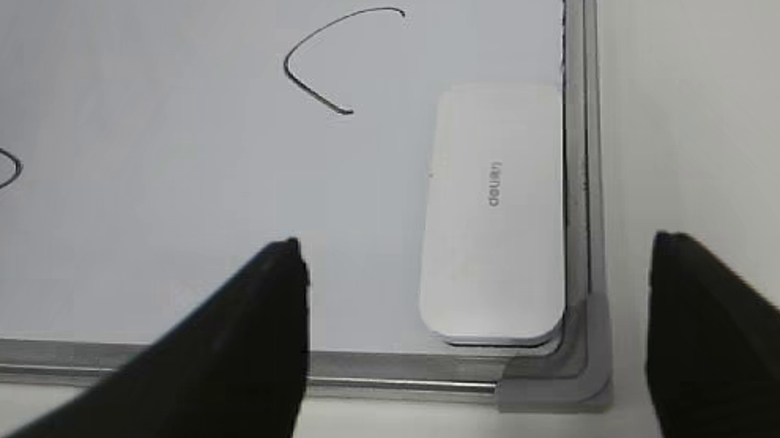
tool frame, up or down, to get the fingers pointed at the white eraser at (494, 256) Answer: Down
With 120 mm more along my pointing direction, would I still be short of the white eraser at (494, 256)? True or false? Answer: True
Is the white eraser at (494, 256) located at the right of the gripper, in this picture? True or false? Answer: True
